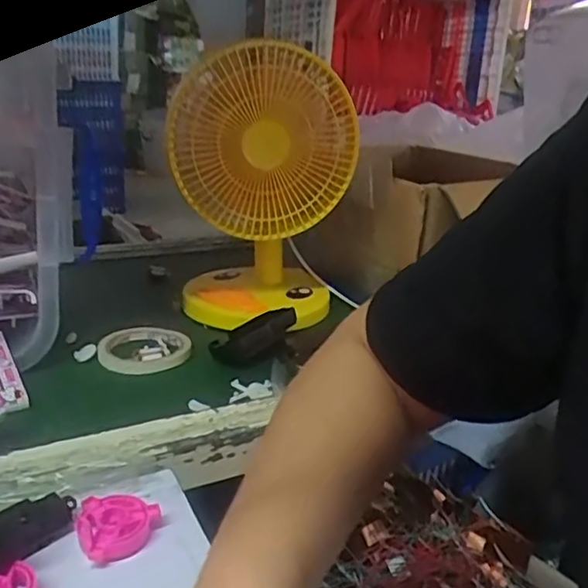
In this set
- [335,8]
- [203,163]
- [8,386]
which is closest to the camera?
[8,386]

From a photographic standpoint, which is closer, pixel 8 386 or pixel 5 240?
pixel 8 386

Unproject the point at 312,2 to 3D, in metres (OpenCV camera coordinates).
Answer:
(0.056, -0.859, 1.815)

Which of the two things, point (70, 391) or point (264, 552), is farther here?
point (70, 391)

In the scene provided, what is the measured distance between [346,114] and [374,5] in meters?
1.554

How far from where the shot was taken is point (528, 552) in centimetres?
75.6

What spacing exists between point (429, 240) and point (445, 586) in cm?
38.7

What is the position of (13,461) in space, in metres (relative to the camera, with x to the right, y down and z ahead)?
(-0.217, 0.129, 0.476)

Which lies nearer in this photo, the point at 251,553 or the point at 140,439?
the point at 251,553

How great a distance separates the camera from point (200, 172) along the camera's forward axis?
69.5cm

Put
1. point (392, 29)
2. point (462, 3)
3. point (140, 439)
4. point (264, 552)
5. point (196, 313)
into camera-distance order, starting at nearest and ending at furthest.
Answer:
point (264, 552) < point (140, 439) < point (196, 313) < point (392, 29) < point (462, 3)

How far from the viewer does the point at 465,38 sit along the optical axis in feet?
7.915

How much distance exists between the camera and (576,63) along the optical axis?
3.918 ft

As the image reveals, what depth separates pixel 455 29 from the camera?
7.801ft

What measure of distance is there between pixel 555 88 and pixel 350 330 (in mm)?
1002

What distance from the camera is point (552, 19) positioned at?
1167 mm

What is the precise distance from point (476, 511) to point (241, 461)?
415mm

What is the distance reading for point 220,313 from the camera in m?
0.766

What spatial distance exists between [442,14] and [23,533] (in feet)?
7.869

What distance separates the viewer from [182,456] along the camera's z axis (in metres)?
0.512

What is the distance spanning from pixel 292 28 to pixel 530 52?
776 millimetres

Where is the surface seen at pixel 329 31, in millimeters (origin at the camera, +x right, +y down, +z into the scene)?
(102, -759, 1779)

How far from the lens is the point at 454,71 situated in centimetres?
240.2
